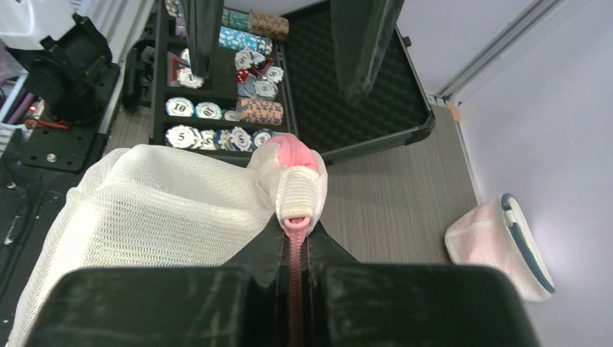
Query: What is the distance between the camera and the spot at (42, 160)? No need to be exact.
Result: Roughly 400 millimeters from the viewpoint.
Query: Tell me the distance from the camera to the spot at (284, 256). No need to be exact.
Result: I'd estimate 87 millimeters.
Query: depth from camera for the spot at (194, 18)
No need to be exact.
Result: 89 millimeters.
Query: Estimate the distance from the camera to the spot at (139, 210). No need to be exact.
Result: It's 137 millimeters away.
Query: I'd like the distance from the camera to the spot at (306, 131). No need to be exact.
Result: Its depth is about 523 millimeters.
